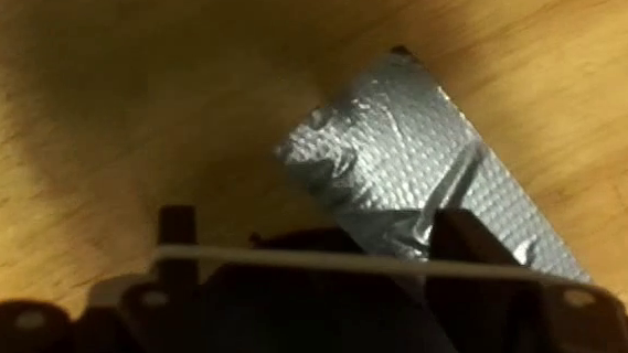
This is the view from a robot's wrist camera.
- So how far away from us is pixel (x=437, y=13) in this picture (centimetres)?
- roughly 23.3 cm
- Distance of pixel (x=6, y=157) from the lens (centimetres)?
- roughly 22.9 cm
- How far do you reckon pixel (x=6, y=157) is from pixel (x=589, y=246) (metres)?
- roughly 0.175 m
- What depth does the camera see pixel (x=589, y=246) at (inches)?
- roughly 10.2 in
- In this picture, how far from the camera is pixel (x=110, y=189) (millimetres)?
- roughly 236 mm
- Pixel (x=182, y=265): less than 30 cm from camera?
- yes
